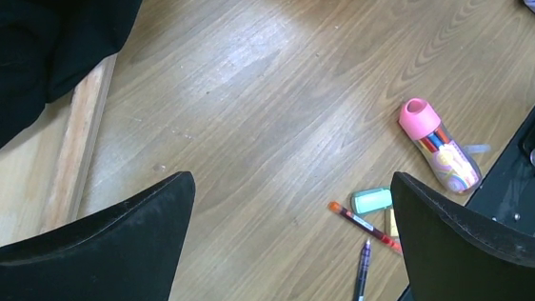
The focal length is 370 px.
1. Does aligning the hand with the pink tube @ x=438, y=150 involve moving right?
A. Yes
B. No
A
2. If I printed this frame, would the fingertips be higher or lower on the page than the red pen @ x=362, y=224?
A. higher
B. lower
A
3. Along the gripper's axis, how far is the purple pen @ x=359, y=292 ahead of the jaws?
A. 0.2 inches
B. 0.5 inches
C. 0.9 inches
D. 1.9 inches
D
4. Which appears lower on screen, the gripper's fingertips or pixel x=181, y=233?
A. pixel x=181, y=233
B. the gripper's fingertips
A
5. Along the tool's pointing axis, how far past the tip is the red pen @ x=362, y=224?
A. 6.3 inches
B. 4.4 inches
B
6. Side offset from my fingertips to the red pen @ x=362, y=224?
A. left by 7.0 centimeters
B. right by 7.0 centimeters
B
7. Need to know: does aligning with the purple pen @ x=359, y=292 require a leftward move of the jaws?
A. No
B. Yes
A
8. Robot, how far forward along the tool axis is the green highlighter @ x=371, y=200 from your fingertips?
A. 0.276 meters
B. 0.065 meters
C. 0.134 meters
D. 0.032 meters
C
